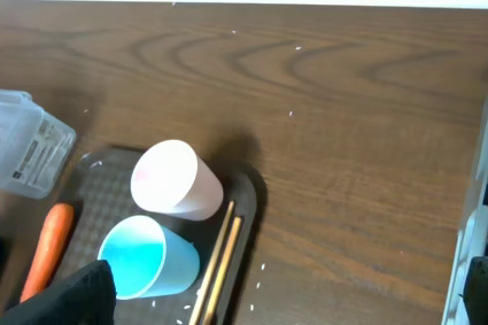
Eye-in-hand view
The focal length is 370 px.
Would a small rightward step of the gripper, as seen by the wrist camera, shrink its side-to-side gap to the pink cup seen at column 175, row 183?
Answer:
no
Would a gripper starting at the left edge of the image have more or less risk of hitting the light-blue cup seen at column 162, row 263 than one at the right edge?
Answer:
more
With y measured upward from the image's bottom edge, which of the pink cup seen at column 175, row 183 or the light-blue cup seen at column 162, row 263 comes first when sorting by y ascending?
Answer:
the light-blue cup
